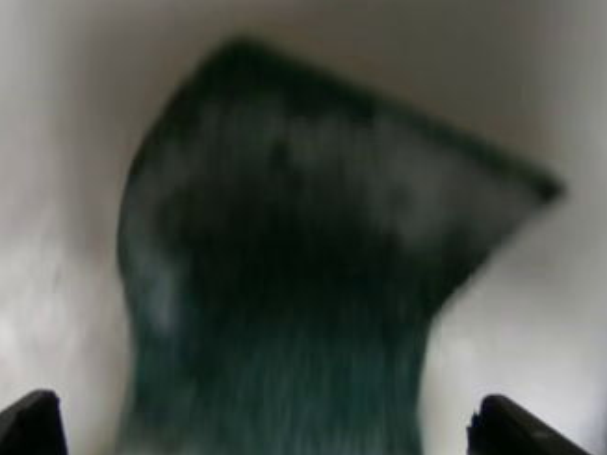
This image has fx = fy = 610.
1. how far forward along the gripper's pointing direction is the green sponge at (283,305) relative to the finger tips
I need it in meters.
0.023 m
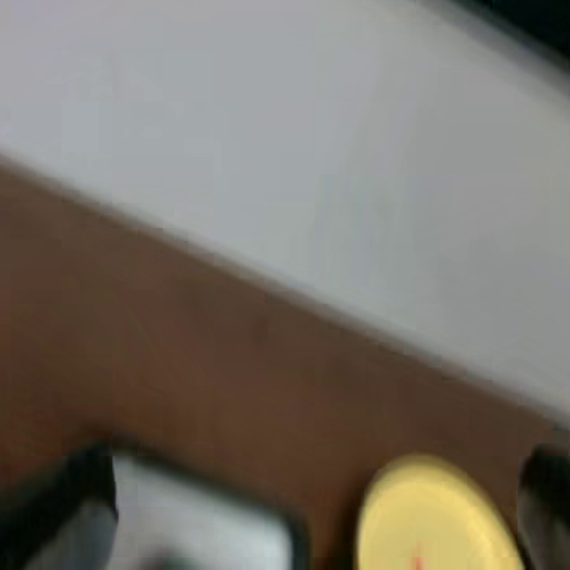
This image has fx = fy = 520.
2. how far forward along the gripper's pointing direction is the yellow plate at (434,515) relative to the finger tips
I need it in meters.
0.272 m
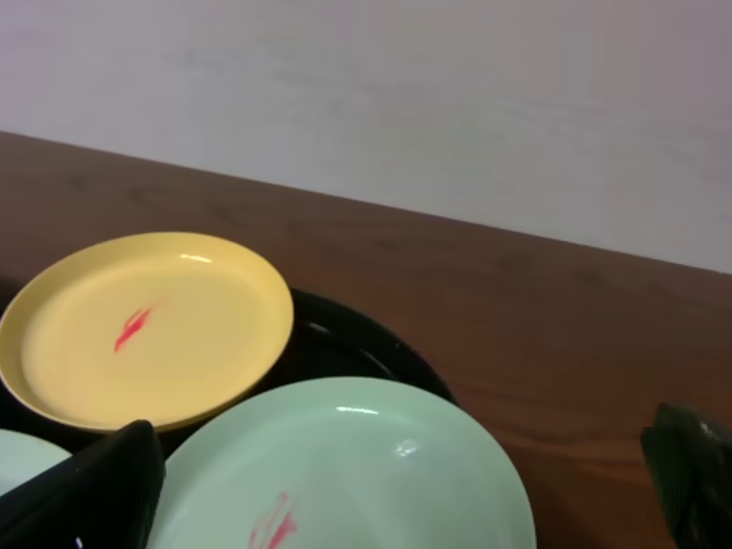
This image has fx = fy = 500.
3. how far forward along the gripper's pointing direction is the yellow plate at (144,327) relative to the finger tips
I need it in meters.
0.228 m
